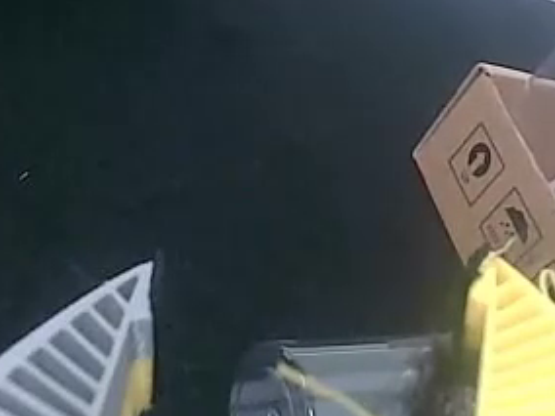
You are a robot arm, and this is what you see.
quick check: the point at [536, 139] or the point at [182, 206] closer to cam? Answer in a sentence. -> In the depth comparison of the point at [536, 139] and the point at [182, 206], the closer one is the point at [182, 206].
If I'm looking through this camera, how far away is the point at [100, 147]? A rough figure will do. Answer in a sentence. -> The distance between the lens and the point at [100, 147] is 31 cm.
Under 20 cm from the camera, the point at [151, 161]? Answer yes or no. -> No.
